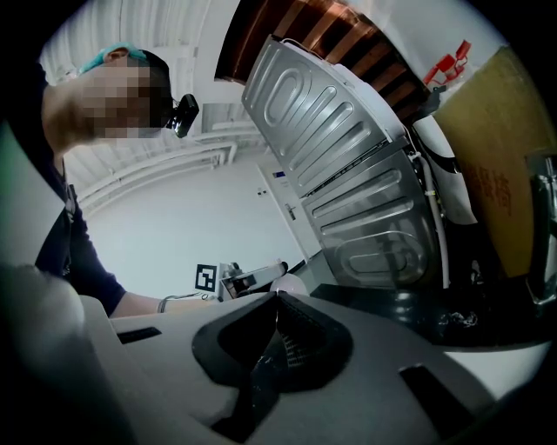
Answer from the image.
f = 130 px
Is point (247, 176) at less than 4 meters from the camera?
Yep
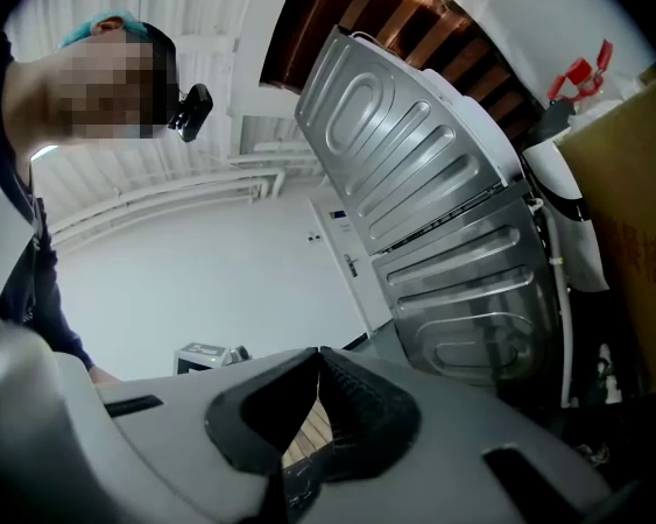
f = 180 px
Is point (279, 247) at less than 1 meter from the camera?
Nope
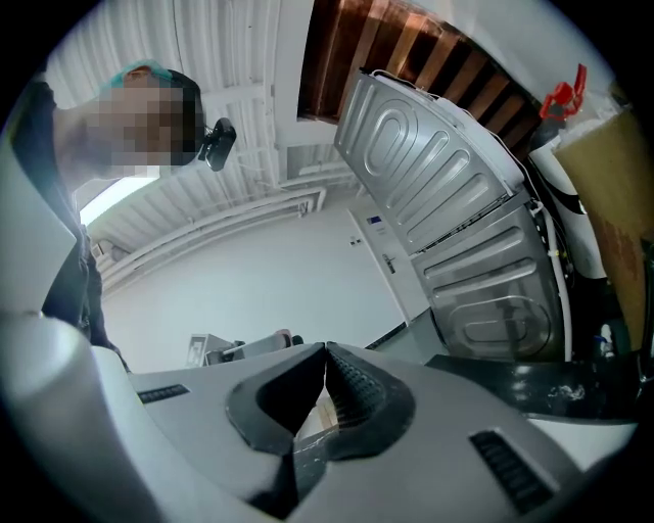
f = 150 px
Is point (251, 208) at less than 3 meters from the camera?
Yep
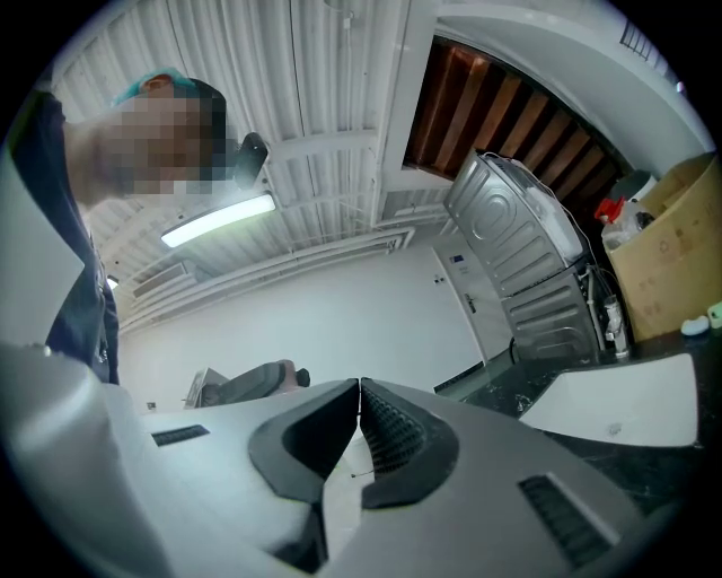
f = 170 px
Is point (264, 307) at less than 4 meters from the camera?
Yep
